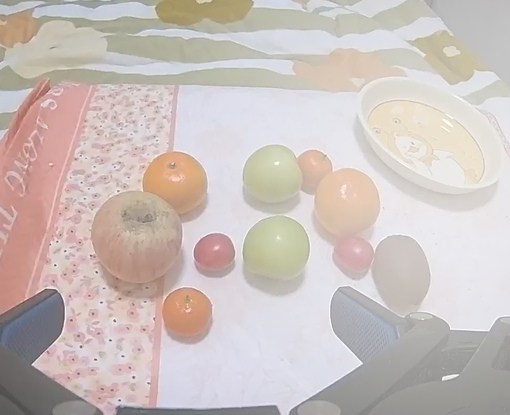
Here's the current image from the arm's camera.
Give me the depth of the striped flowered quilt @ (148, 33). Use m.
0.925 metres
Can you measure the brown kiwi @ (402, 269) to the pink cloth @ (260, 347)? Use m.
0.132 metres
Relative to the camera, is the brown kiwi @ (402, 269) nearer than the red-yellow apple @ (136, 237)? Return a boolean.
False
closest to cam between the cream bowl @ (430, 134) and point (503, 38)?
The cream bowl @ (430, 134)
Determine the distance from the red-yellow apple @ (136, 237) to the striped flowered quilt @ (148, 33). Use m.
0.797 metres
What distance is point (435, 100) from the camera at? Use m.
0.521 metres
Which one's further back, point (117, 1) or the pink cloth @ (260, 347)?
Point (117, 1)
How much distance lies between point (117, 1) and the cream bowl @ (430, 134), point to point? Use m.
0.923 metres
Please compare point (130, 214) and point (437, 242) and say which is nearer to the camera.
Point (130, 214)
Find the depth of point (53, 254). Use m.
0.333 metres
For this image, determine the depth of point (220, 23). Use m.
0.949 metres
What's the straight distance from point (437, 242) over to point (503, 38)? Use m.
1.139 metres
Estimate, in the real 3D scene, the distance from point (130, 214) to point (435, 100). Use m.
0.436 metres
